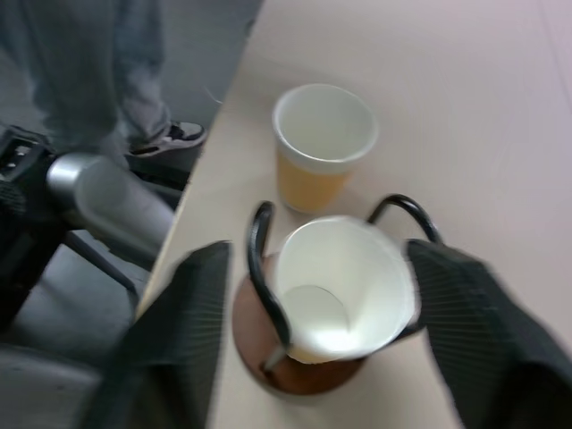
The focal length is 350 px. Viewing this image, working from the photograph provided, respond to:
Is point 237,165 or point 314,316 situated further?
point 237,165

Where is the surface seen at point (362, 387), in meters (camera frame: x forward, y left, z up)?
(0.244, -0.055, -0.117)

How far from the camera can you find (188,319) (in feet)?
0.219

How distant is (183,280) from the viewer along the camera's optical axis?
0.077m

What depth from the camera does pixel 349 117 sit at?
0.894 feet

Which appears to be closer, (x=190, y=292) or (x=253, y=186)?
(x=190, y=292)

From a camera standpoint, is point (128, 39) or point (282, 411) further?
point (128, 39)

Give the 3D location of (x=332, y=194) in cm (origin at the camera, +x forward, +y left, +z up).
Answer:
(28.1, -3.9, 1.8)

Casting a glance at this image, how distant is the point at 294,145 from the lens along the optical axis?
11.35 inches

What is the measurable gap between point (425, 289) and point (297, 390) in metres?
0.174

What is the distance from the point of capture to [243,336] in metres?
0.245

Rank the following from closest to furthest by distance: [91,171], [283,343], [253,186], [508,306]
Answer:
[508,306] < [283,343] < [253,186] < [91,171]

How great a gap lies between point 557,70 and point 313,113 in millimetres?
419

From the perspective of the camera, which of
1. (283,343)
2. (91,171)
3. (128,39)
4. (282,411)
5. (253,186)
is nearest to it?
(283,343)

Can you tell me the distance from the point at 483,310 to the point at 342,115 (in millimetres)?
227

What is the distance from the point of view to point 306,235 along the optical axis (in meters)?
0.191

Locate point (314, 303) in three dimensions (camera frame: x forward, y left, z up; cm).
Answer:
(25.8, -2.3, -6.3)

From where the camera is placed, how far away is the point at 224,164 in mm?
322

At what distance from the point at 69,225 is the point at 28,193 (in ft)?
0.191

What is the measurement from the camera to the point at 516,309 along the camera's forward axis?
6.8 cm

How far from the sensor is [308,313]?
25.5 cm

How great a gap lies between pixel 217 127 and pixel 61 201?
0.641 feet
